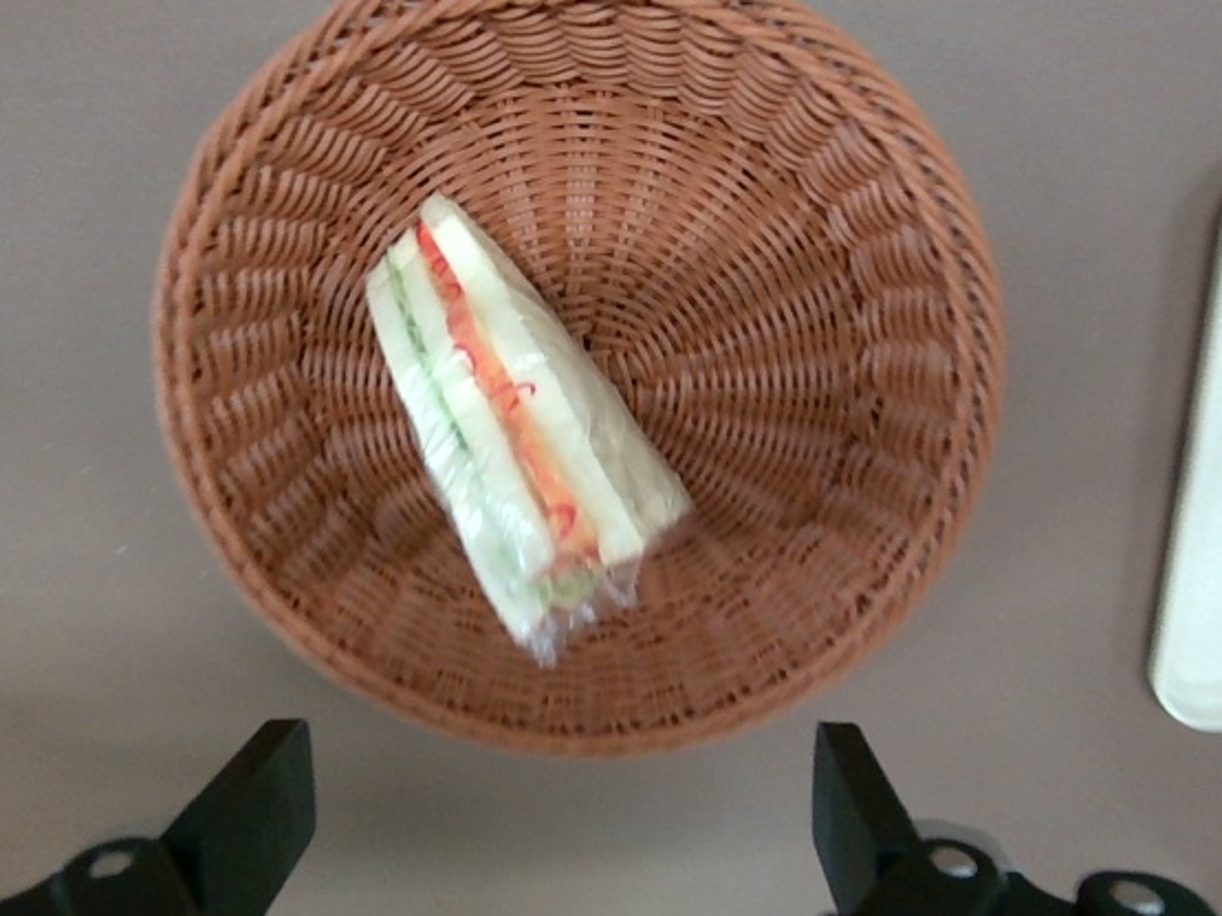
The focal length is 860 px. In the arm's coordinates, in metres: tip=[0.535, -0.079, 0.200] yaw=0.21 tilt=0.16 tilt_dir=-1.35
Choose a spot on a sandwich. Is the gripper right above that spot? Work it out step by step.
Sandwich: at (516, 421)
Going straight down, the gripper lands at: (587, 556)
Gap right in the image ≈ -0.022 m
Gap up in the image ≈ 0.030 m
Image right, in the arm's axes = (cos(yaw), sin(yaw)) = (cos(0.21), sin(0.21)) = (0.978, 0.208)
Image up, in the arm's axes = (-sin(yaw), cos(yaw)) = (-0.208, 0.978)
Move = gap right × image right + gap up × image up = -0.022 × (0.978, 0.208) + 0.030 × (-0.208, 0.978) = (-0.028, 0.025) m
Target = tip + move = (0.535, -0.079) + (-0.028, 0.025) = (0.507, -0.054) m
Distance to move = √((-0.028)² + 0.025²) = 0.038 m
Lined up (within 0.02 m)? 0.038 ≥ 0.02, so no
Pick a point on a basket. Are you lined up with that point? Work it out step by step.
Basket: at (848, 183)
Going straight down, the gripper lands at: (587, 556)
Gap right in the image ≈ 0.088 m
Gap up in the image ≈ 0.097 m
Image right, in the arm's axes = (cos(yaw), sin(yaw)) = (cos(0.21), sin(0.21)) = (0.978, 0.208)
Image up, in the arm's axes = (-sin(yaw), cos(yaw)) = (-0.208, 0.978)
Move = gap right × image right + gap up × image up = 0.088 × (0.978, 0.208) + 0.097 × (-0.208, 0.978) = (0.066, 0.113) m
Target = tip + move = (0.535, -0.079) + (0.066, 0.113) = (0.601, 0.034) m
Distance to move = √(0.066² + 0.113²) = 0.131 m
Lined up (within 0.02 m)? 0.131 ≥ 0.02, so no
